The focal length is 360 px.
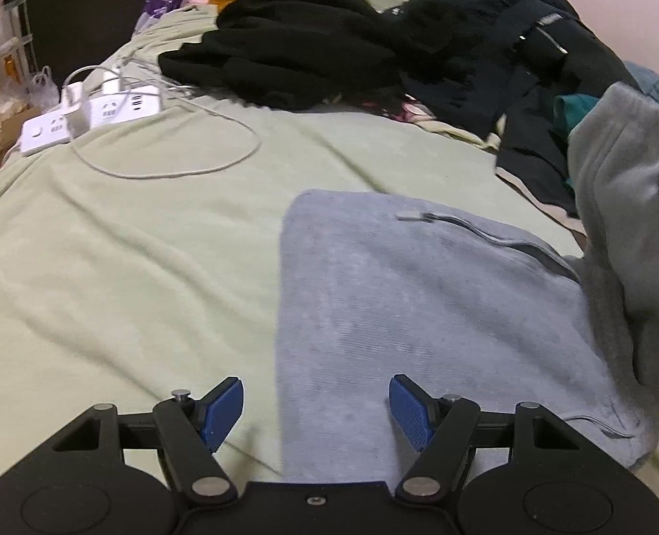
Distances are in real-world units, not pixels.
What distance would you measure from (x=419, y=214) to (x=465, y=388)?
0.112 m

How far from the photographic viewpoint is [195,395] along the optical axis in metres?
0.199

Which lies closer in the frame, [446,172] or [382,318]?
[382,318]

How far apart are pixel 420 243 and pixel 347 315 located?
0.066 meters

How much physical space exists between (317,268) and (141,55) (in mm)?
740

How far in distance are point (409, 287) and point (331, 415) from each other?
8.5cm

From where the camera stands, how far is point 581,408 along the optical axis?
182 mm

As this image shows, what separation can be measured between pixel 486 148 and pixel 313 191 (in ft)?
1.309

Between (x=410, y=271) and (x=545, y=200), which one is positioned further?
(x=545, y=200)

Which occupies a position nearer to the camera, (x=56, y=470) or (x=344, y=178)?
(x=56, y=470)

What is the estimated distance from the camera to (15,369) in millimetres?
181

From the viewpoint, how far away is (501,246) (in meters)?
0.225

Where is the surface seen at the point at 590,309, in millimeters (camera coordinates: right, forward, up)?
(209, 228, -27)

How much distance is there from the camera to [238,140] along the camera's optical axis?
403 millimetres

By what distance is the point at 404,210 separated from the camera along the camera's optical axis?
229 millimetres

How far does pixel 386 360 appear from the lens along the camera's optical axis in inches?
7.11

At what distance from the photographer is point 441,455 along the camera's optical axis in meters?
0.068

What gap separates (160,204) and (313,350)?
0.735 ft

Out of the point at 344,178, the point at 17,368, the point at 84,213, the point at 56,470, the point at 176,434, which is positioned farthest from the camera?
the point at 344,178

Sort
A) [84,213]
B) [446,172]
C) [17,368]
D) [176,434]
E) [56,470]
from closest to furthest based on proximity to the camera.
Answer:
[56,470] < [176,434] < [17,368] < [84,213] < [446,172]

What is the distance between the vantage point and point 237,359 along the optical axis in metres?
0.221

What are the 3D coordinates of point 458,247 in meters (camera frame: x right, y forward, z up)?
(0.081, 0.215, 0.014)

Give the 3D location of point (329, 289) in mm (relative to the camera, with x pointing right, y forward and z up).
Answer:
(0, 201, -12)
